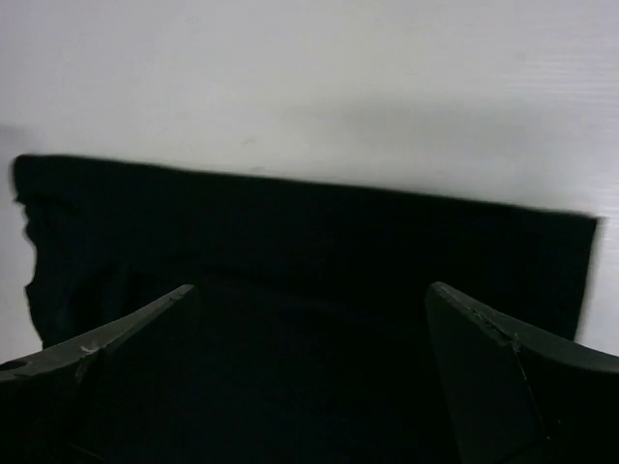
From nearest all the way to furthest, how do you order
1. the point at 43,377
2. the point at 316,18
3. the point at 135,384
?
the point at 43,377
the point at 135,384
the point at 316,18

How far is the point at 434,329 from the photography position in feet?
0.451

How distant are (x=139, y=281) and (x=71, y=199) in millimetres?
164

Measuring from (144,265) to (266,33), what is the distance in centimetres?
28.2

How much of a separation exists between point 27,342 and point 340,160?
1.984 feet

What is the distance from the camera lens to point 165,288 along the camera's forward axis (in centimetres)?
41.5

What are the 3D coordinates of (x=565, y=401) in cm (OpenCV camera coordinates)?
(4.4, 3.1, 6.6)

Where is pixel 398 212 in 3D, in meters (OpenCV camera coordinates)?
(0.062, -0.012, 0.293)

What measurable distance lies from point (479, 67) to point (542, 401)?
0.251 metres

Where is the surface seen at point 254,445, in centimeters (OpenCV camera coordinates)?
(-6.4, 21.8, 37.4)

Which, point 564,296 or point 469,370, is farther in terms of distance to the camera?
point 564,296

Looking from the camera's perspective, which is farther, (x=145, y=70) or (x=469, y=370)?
(x=145, y=70)

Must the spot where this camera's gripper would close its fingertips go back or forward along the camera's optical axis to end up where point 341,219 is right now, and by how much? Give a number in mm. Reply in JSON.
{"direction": "forward", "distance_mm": 166}

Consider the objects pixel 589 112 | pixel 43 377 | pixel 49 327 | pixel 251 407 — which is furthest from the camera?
pixel 49 327

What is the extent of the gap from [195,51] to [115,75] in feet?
0.422

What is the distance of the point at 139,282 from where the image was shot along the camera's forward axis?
0.434 meters

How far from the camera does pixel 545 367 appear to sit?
7.1 centimetres

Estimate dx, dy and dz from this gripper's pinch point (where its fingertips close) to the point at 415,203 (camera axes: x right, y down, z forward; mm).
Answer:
(75, -42, 139)

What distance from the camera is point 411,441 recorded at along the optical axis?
11.84 inches

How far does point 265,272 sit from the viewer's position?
0.352 m

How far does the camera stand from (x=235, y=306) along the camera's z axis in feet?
1.204

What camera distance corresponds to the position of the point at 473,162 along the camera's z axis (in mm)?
272

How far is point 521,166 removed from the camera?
0.259 m

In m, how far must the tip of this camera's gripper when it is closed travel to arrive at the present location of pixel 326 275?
0.176

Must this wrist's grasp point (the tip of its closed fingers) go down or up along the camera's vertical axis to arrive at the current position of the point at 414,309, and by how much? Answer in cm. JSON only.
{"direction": "down", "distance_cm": 4.0}

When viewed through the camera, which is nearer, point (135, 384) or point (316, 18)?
point (135, 384)

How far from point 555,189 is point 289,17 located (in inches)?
9.96
